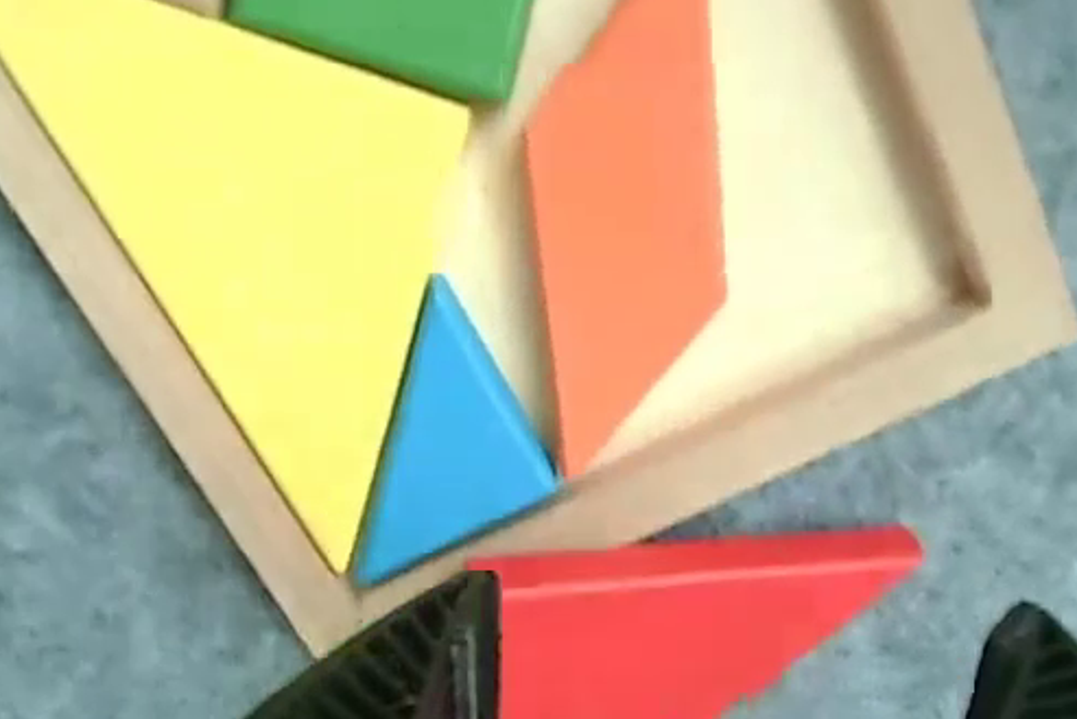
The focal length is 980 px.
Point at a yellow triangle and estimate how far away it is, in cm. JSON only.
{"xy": [267, 178], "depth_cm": 12.7}
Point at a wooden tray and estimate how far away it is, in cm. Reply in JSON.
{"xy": [927, 291], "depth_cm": 13.9}
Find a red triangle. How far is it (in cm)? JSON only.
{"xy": [632, 643], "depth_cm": 14.3}
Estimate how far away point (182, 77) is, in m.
0.123
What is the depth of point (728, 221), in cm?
13.6
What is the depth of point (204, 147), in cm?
12.5
